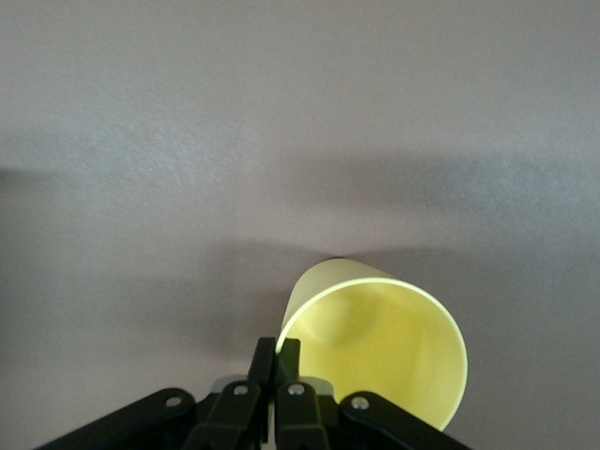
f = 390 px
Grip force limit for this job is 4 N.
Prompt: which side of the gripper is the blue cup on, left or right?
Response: right, but the cup is yellow, not blue

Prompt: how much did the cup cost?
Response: can't tell from the photo

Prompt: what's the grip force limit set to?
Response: 4 N

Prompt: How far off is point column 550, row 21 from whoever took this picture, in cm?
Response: 21.0 centimeters.

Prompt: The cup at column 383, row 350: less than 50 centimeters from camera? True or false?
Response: True.

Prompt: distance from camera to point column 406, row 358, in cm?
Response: 19.7 centimeters.

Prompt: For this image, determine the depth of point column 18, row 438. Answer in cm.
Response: 24.7 centimeters.

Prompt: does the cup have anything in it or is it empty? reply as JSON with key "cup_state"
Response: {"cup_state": "empty"}

